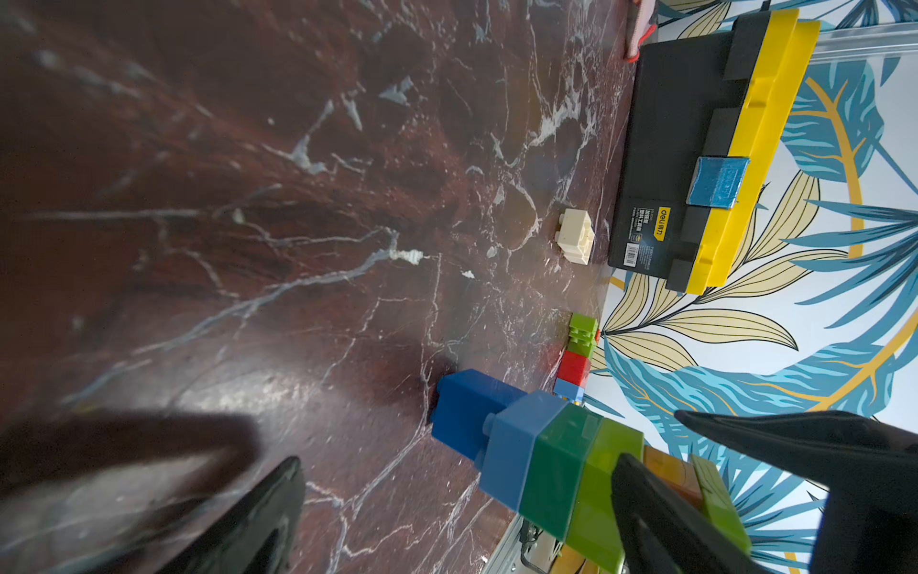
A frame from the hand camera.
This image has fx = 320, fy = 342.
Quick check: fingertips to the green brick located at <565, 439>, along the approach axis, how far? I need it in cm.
2.9 centimetres
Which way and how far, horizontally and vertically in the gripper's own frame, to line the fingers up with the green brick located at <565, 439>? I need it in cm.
right: 4.4 centimetres, then down: 2.5 centimetres
